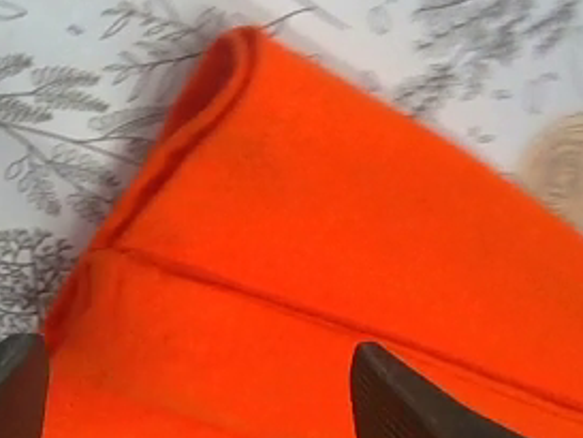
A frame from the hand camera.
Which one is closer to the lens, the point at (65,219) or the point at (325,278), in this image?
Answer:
The point at (65,219).
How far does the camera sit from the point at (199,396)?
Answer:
21.5 cm.
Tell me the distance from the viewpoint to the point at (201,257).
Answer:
20.4 cm.
